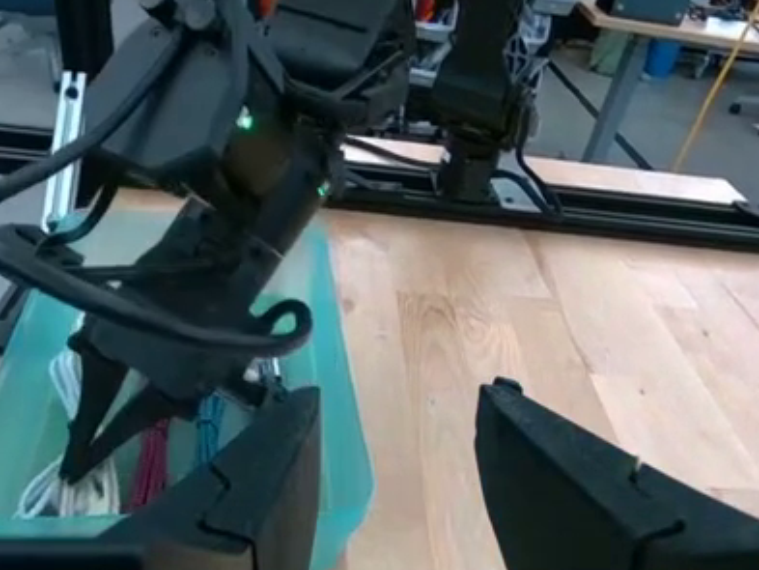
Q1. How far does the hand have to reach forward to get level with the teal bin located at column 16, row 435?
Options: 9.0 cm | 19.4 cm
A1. 19.4 cm

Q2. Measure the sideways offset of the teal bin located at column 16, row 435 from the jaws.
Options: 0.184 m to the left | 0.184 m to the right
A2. 0.184 m to the left

